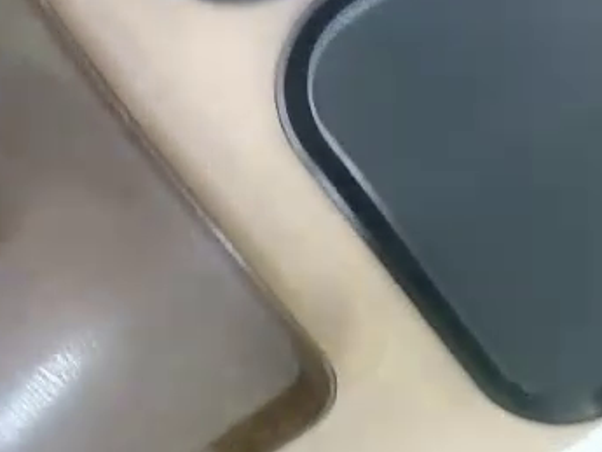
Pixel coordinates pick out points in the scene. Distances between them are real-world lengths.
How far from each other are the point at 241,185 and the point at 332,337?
0.302 ft

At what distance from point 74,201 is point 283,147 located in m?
0.120

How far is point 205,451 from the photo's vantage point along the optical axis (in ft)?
1.154

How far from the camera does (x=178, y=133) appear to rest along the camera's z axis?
12.64 inches

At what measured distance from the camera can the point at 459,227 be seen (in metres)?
0.306

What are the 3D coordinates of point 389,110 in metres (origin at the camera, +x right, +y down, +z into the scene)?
(0.042, -0.056, 0.300)

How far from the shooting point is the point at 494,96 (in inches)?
11.45

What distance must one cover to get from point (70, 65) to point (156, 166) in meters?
0.075

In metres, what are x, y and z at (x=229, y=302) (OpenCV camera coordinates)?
(-0.038, 0.040, 0.331)

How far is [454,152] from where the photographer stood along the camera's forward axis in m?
0.299

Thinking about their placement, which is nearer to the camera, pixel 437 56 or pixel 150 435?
pixel 437 56

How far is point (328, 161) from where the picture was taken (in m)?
0.307

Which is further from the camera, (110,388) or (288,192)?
(110,388)

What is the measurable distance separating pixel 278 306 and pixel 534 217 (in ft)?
0.452

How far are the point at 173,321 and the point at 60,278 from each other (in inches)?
2.85

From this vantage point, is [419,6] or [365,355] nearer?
[419,6]

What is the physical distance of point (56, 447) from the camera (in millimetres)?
369

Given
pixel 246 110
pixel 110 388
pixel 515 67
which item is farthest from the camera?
pixel 110 388

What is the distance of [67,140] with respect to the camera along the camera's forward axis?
0.328 m

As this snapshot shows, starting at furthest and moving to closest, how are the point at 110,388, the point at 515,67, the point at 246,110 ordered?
the point at 110,388
the point at 246,110
the point at 515,67

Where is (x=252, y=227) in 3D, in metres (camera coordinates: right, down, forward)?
(-0.025, 0.001, 0.324)

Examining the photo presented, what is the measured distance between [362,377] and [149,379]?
122 mm

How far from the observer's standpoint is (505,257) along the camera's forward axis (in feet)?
1.000
